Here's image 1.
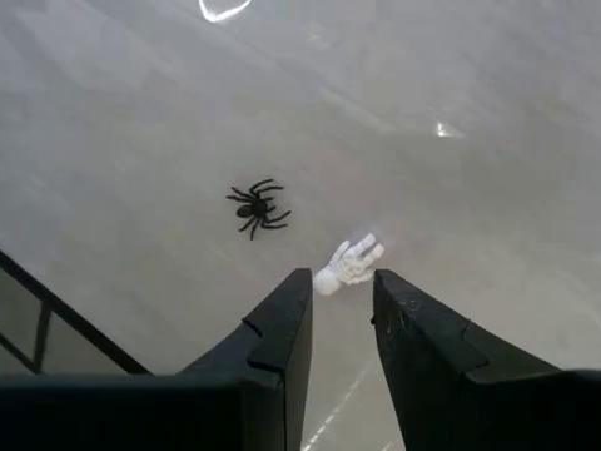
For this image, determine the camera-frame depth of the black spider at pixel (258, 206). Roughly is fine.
Approximately 0.20 meters

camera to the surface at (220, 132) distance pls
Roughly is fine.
Approximately 0.19 meters

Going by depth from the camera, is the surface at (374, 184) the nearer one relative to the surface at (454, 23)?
Nope

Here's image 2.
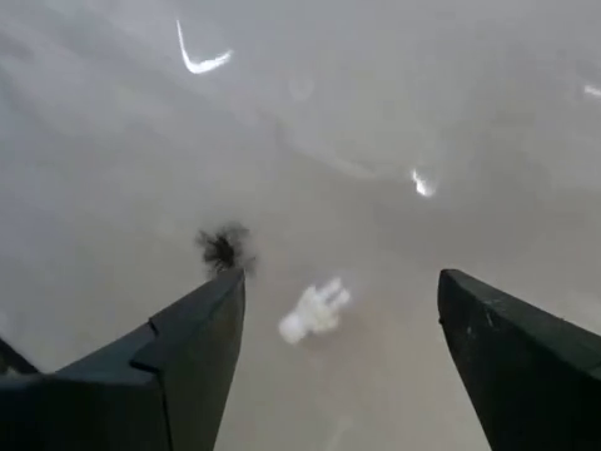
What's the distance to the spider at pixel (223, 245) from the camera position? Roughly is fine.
Approximately 0.19 meters

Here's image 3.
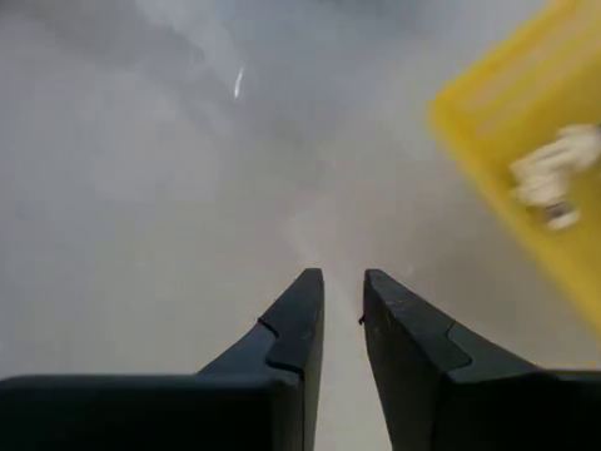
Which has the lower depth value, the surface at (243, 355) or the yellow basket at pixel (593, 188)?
The surface at (243, 355)

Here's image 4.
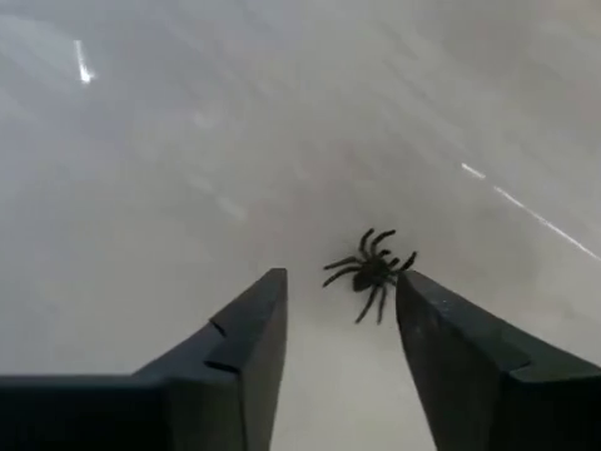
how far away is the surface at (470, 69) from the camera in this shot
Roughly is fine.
Approximately 0.14 meters

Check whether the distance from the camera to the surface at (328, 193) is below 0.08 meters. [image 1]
Nope

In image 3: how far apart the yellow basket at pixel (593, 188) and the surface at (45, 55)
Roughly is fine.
Approximately 0.39 meters

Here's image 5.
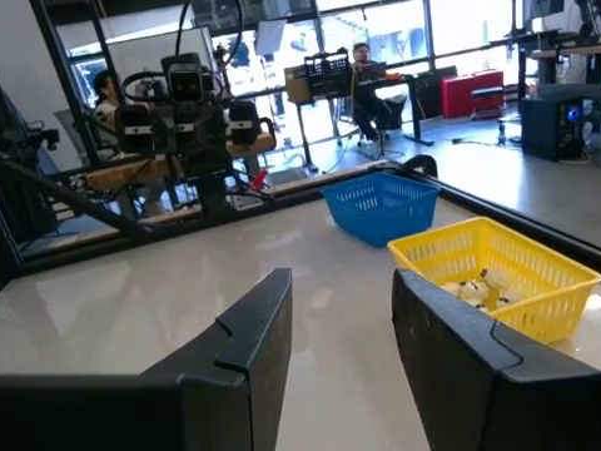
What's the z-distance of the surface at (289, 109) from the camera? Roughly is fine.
Approximately 3.32 meters

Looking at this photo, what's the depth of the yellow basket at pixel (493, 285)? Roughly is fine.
Approximately 0.38 meters

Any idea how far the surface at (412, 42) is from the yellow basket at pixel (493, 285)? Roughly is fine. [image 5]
Approximately 3.62 meters

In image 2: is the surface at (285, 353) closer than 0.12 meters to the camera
Nope

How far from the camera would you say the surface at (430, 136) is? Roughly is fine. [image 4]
Approximately 0.14 meters

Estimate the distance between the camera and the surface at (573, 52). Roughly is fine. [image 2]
Approximately 0.13 meters

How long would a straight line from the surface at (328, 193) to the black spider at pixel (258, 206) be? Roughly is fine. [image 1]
Approximately 0.04 meters

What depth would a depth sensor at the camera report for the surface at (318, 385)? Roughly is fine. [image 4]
Approximately 0.16 meters

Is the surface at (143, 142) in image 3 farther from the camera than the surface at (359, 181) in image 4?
Yep

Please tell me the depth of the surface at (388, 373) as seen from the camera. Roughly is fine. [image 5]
Approximately 0.31 meters

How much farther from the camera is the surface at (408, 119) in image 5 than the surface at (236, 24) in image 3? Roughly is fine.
3.53 meters

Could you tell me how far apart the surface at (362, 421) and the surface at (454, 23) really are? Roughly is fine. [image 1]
Approximately 0.18 meters

